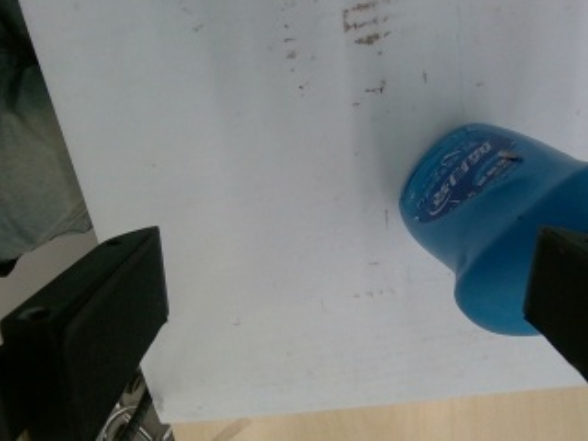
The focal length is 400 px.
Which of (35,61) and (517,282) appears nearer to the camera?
(517,282)

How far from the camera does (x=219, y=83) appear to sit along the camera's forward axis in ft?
0.954

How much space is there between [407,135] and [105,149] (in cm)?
23.0

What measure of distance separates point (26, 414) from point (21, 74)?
1.616ft

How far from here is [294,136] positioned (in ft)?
0.978

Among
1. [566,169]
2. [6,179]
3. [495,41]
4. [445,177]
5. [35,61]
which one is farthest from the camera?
[35,61]

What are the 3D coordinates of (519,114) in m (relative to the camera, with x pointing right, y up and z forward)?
(0.162, 0.076, 0.281)

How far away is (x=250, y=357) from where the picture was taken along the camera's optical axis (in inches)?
14.21

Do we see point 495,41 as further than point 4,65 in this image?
No

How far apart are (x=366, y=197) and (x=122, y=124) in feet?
0.637

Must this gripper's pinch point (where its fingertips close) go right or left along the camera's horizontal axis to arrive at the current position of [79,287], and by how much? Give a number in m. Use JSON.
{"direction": "left", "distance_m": 0.050}

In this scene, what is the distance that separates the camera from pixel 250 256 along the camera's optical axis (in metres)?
0.331

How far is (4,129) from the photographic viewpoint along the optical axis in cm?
41.4

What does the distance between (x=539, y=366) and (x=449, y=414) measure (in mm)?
91

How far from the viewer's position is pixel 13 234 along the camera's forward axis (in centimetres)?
43.1

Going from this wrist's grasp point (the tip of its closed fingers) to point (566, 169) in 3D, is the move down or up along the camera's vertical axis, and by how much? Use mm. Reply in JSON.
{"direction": "up", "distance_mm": 26}

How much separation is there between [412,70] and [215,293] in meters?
0.234

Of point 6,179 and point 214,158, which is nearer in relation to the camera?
point 214,158

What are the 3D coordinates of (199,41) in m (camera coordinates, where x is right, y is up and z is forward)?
(-0.066, 0.126, 0.283)

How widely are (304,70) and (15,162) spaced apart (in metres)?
0.318

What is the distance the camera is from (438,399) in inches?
14.17

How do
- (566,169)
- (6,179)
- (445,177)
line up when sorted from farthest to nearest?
(6,179) → (445,177) → (566,169)

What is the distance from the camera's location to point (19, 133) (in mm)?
413

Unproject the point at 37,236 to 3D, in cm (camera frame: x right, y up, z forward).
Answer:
(-27.6, -1.7, 43.9)

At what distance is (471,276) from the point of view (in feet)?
0.536

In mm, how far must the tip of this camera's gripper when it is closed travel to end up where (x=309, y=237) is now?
210

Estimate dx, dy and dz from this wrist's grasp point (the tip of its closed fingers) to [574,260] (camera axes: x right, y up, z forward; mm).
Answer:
(46, -2, -31)
